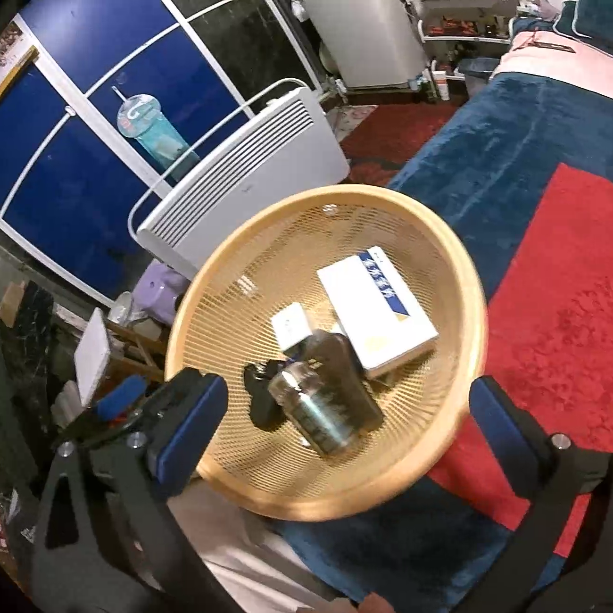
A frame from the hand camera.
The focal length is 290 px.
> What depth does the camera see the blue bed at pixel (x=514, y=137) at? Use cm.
about 34.8 cm
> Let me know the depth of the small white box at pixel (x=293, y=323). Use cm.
about 29.5 cm
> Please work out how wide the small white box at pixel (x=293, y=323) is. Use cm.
about 4.0 cm
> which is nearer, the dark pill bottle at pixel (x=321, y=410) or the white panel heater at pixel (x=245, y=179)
the dark pill bottle
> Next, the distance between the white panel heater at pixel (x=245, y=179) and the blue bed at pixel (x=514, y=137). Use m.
about 0.785 m
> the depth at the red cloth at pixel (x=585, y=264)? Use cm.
about 23.0 cm
